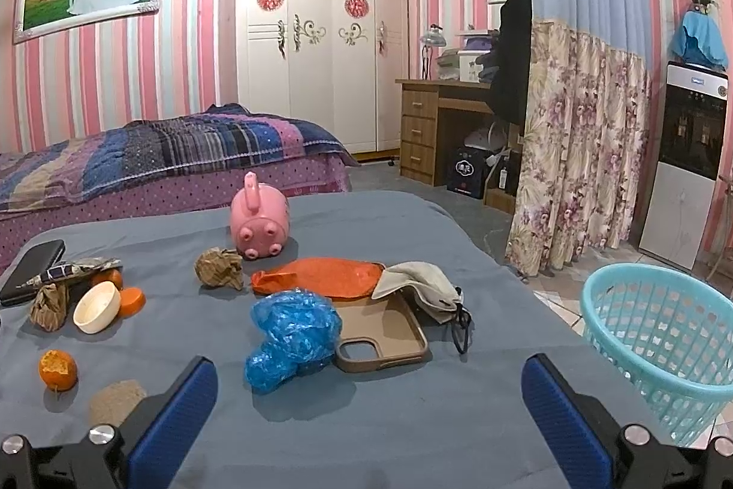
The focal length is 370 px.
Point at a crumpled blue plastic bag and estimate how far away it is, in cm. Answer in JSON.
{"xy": [293, 338], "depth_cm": 25.2}
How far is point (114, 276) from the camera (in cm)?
35.7
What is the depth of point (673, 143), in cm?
131.8
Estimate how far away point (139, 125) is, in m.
2.186
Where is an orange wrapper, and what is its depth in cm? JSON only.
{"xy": [319, 276], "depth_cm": 36.5}
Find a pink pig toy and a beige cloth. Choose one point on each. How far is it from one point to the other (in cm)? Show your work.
Pink pig toy: pixel (257, 216), depth ≈ 41.4 cm
Beige cloth: pixel (418, 284), depth ≈ 32.1 cm
Gap across the image ≈ 18.5 cm
Depth gap = 41.4 - 32.1 = 9.3 cm
Total distance = sqrt(gap across the image^2 + depth gap^2) = sqrt(18.5^2 + 9.3^2) = 20.7 cm
